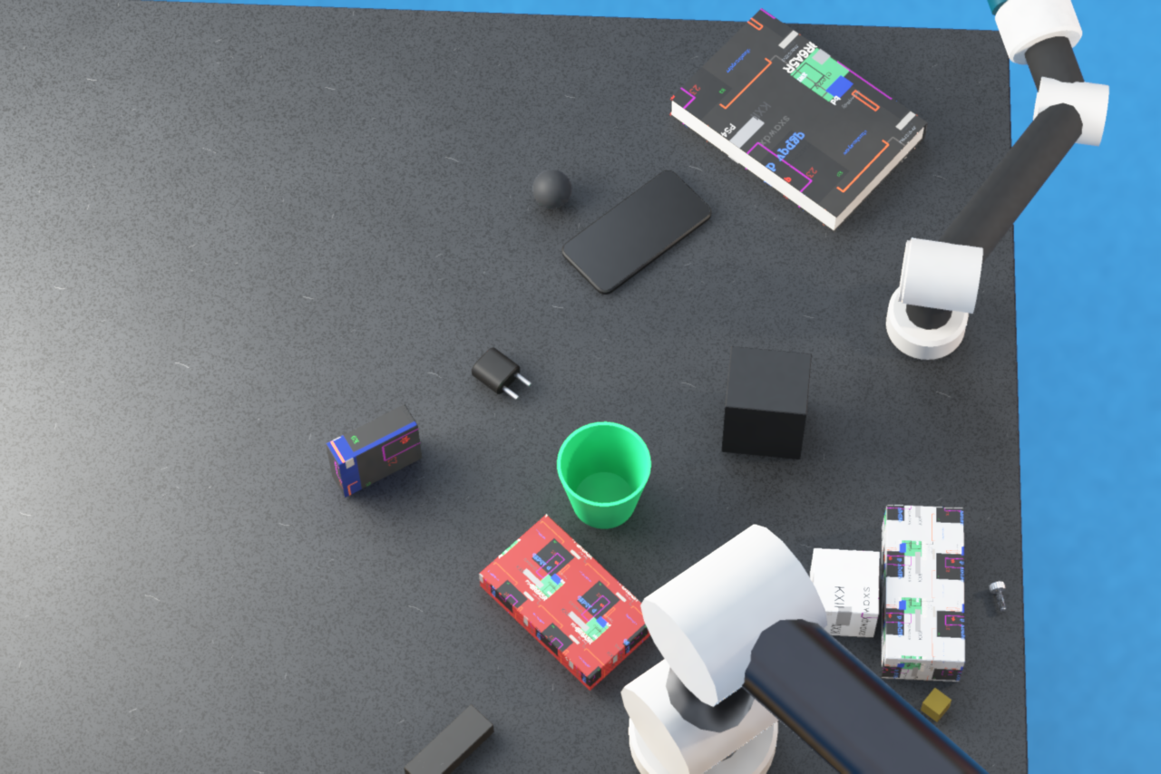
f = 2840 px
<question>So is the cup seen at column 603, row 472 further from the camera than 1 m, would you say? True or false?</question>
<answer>True.</answer>
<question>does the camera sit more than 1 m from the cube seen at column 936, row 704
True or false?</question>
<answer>True.</answer>
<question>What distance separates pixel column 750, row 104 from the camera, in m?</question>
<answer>Roughly 2.9 m from the viewpoint.</answer>
